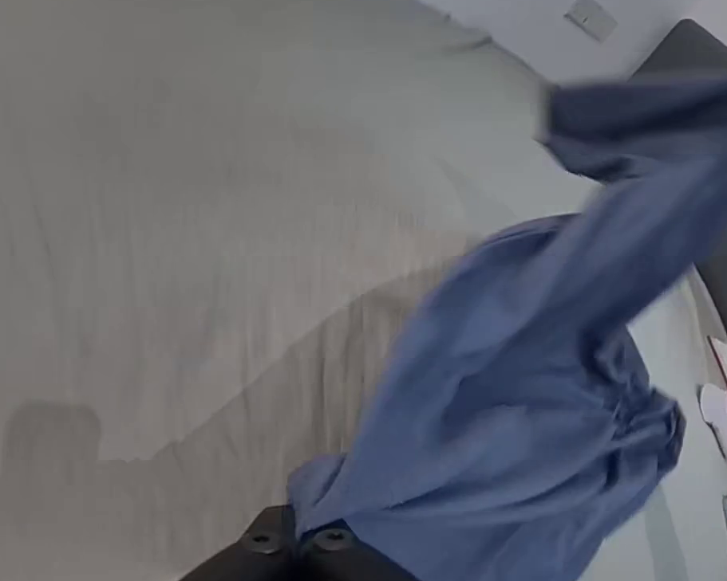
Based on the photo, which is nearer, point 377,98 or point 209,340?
point 209,340

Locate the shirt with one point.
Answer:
[501,425]

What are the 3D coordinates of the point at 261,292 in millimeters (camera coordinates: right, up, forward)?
(-82, -2, 360)

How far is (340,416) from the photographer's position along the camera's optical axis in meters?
0.328

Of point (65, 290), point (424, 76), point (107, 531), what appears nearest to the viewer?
point (107, 531)

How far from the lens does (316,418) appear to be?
0.318m

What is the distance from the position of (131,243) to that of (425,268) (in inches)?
11.56

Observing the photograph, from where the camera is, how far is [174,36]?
553mm

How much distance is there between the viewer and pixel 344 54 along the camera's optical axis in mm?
758

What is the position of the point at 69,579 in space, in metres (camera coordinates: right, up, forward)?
(-0.157, -0.163, 0.180)

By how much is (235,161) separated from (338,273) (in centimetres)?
16.2

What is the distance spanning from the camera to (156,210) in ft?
1.173

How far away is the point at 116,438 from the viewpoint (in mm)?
240

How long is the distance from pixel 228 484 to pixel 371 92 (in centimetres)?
63.3

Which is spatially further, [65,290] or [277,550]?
[65,290]

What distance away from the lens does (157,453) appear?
24.9cm

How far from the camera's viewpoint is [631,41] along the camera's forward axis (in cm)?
119.4

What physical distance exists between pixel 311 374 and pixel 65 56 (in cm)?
48.7
